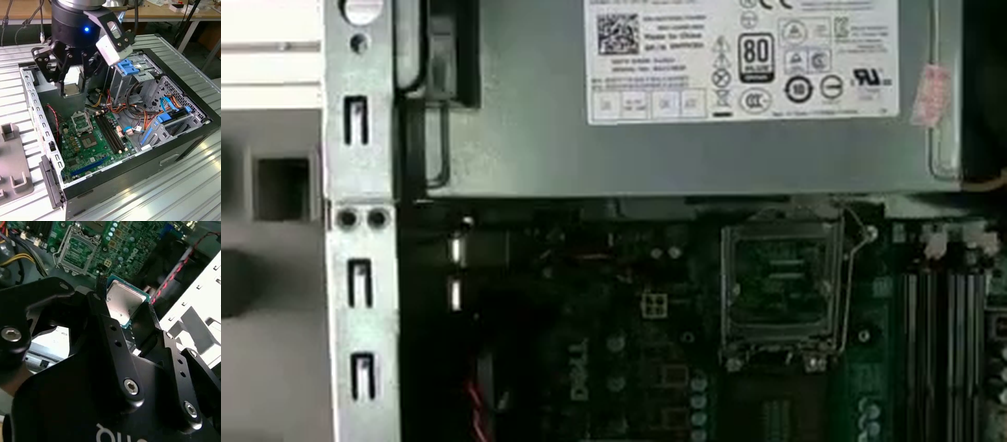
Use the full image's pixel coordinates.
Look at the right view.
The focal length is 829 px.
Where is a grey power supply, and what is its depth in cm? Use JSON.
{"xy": [713, 32], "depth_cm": 20.5}
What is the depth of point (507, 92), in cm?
20.6
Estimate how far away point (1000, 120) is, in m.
0.356
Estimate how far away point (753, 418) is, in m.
0.352
